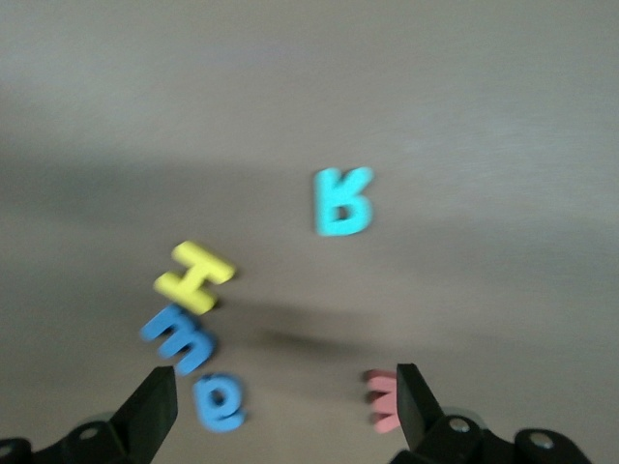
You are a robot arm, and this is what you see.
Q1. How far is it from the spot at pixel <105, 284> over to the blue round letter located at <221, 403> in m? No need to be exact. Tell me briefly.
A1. Straight line: 0.09 meters.

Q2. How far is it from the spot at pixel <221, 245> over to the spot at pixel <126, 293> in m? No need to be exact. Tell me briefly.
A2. Straight line: 0.06 meters.

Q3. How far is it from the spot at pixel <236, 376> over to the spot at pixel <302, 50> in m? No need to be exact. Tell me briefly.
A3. Straight line: 0.18 meters.

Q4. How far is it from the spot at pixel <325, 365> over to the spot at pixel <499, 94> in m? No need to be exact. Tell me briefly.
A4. Straight line: 0.17 meters.

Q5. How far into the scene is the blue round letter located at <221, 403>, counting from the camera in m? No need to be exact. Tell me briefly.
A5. Somewhere near 0.21 meters.

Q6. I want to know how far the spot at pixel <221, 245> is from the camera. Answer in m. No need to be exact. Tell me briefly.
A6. 0.20 meters.

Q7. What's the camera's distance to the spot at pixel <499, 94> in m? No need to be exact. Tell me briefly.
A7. About 0.19 meters.

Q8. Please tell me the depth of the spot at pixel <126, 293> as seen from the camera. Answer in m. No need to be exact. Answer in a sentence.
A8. I'd estimate 0.21 meters.

